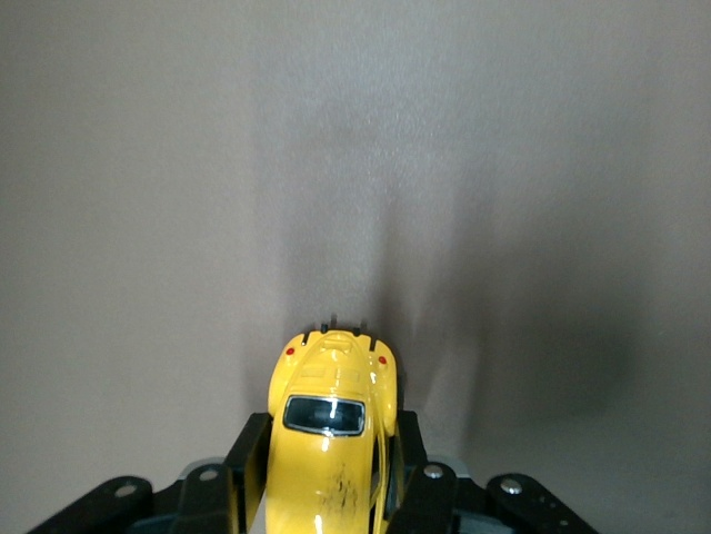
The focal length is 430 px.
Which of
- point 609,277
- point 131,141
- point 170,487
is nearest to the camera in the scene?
point 170,487

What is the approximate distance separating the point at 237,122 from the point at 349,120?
4.1 centimetres

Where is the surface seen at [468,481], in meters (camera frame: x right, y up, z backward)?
(0.031, -0.059, -0.122)

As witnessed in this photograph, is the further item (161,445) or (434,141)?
(161,445)

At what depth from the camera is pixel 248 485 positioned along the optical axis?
12.7cm

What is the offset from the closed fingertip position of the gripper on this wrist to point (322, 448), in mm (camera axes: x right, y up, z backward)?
(-1, 6, 28)

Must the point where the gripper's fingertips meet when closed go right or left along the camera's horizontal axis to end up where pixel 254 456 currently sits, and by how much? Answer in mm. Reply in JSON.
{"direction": "left", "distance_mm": 22}

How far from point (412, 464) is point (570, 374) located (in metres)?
0.067

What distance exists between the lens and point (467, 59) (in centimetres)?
13.9

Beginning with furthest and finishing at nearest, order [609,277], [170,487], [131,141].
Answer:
[131,141]
[609,277]
[170,487]

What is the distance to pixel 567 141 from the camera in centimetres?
13.8

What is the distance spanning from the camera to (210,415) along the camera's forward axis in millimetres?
176

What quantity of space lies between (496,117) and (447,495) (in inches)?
4.47

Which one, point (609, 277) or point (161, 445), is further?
point (161, 445)

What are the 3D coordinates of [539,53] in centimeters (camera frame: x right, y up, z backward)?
(5.7, 6.9, -13.6)

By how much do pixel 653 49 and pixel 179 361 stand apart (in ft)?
0.650

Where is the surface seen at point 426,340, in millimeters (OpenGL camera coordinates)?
(24, -25, -156)

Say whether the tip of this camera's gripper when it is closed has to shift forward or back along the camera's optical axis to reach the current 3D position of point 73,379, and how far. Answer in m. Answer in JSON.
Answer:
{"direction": "forward", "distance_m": 0.020}

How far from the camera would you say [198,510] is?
0.094m

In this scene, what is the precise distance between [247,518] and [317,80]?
142mm

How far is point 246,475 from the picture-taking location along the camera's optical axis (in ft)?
0.410

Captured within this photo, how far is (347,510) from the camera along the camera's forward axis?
0.435ft

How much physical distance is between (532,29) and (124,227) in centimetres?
16.2

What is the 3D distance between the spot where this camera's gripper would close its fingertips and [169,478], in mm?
79

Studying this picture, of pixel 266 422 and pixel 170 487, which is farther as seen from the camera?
pixel 266 422

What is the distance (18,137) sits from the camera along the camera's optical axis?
171 mm

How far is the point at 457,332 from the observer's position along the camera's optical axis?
0.505ft
